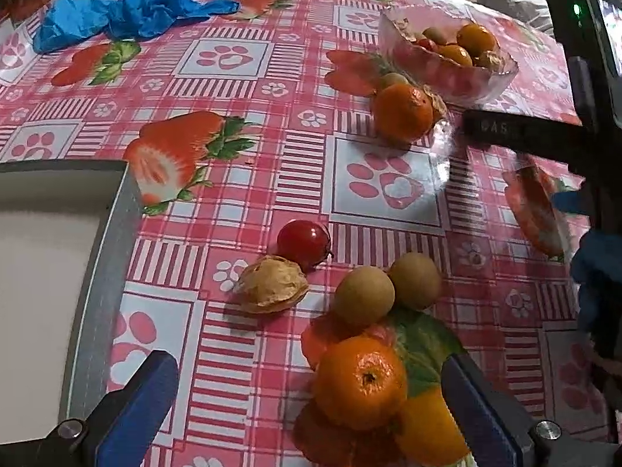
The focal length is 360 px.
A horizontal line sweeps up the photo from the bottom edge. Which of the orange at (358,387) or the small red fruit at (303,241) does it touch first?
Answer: the orange
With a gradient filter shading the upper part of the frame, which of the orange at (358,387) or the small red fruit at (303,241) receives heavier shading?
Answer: the small red fruit
